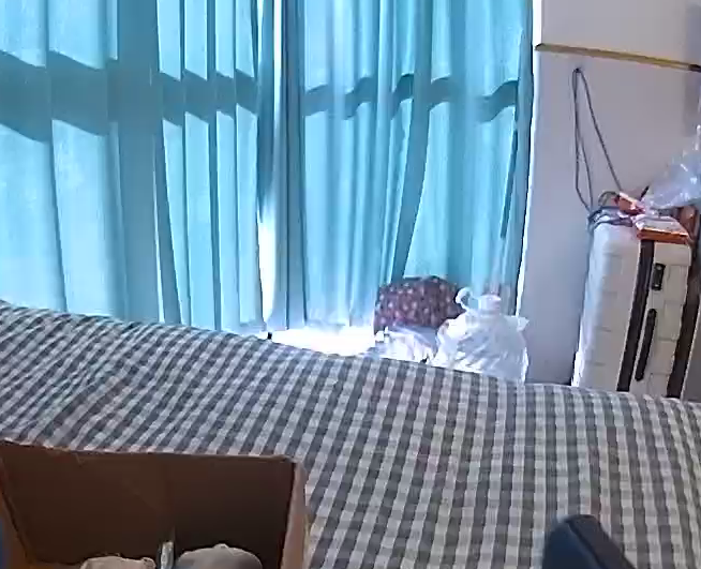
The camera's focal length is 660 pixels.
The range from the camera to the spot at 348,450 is 0.6 metres.
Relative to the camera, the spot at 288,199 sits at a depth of 2.3 metres.
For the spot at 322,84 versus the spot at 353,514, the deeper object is the spot at 322,84.
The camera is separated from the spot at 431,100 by 2.3 metres.
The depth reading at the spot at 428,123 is 2.3 metres.
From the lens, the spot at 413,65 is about 2.3 metres away.
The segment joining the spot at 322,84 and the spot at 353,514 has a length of 1.9 metres.
